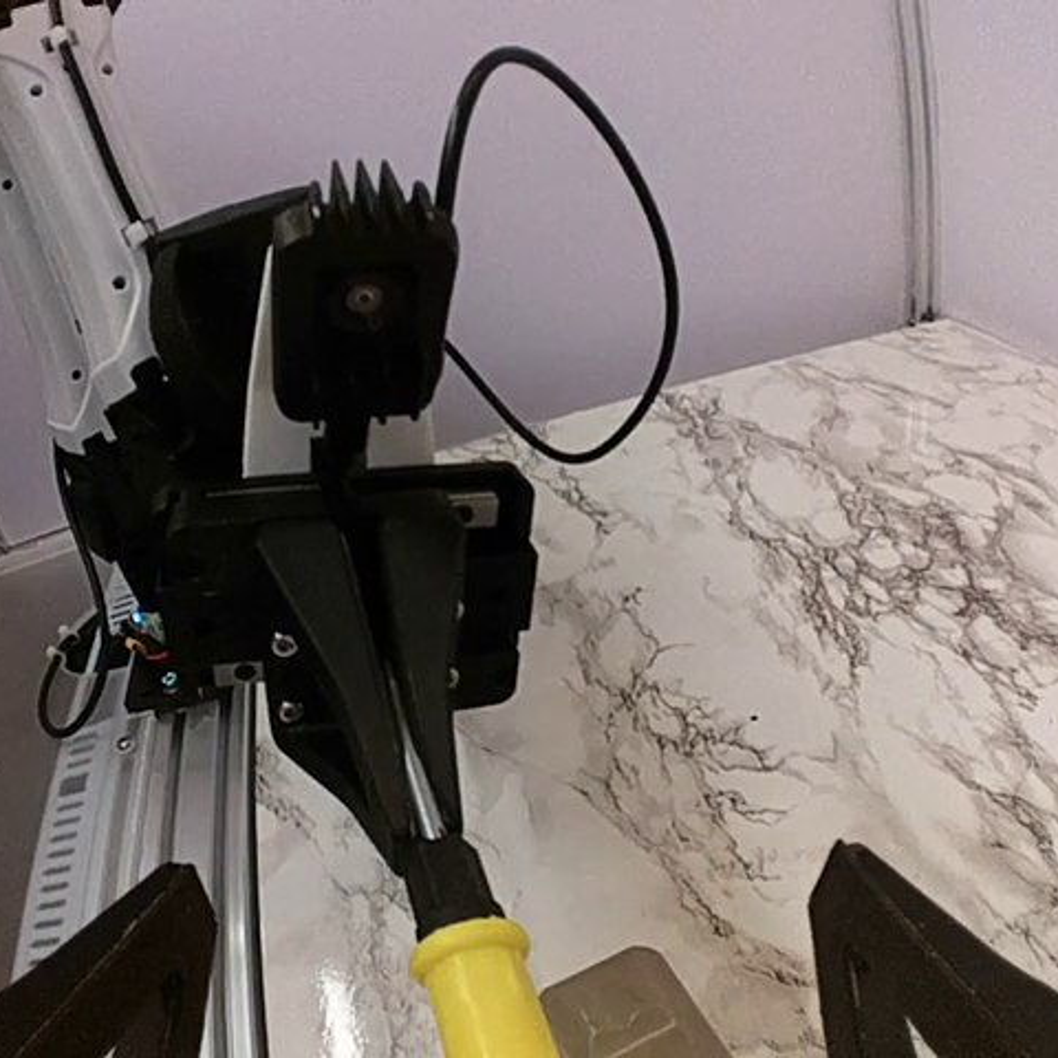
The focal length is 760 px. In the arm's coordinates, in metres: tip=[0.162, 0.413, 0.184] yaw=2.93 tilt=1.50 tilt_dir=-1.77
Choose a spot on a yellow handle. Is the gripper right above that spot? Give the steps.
Yellow handle: pixel (483, 992)
Spot straight below the gripper: (527, 939)
Gap right in the picture ≈ -0.006 m
Gap up in the picture ≈ -0.009 m
Picture right, in the arm's axes = (cos(yaw), sin(yaw)) = (cos(2.93), sin(2.93)) = (-0.978, 0.210)
Picture up, in the arm's axes = (-sin(yaw), cos(yaw)) = (-0.210, -0.978)
Move = gap right · picture right + gap up · picture up = -0.006 · (-0.978, 0.210) + (-0.009) · (-0.210, -0.978) = (0.008, 0.008) m
Goal = tip + move = (0.162, 0.413) + (0.008, 0.008) = (0.170, 0.421) m
Length of the move = √(0.008² + 0.008²) = 0.011 m
Lined up (within 0.02 m)? 0.011 < 0.02, so yes
